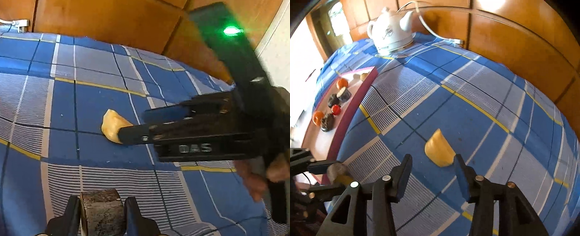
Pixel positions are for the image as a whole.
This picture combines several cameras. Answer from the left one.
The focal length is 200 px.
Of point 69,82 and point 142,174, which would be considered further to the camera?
point 69,82

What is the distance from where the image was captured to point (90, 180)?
0.608ft

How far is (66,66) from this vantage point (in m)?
0.323

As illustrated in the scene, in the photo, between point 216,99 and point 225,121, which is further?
point 216,99

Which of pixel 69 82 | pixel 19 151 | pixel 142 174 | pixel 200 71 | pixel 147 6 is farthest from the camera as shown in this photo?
pixel 200 71

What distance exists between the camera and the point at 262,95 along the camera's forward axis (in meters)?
0.109

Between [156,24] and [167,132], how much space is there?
47.4 centimetres

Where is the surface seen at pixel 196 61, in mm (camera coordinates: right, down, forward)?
(188, -204, 663)

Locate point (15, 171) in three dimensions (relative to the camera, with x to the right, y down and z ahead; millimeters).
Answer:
(-105, 41, 129)

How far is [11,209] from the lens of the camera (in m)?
0.107

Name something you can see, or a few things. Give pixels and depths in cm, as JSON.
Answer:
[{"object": "dark cylindrical fruit chunk", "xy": [101, 220], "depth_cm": 9.7}]

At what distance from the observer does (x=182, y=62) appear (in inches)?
25.62

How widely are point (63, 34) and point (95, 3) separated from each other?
12.0cm

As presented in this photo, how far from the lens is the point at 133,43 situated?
54.7 cm

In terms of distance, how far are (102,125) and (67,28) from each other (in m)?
0.354

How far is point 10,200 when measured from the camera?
0.110 meters

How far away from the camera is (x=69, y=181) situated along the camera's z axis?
17.2 cm

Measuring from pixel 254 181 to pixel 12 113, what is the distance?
0.275m
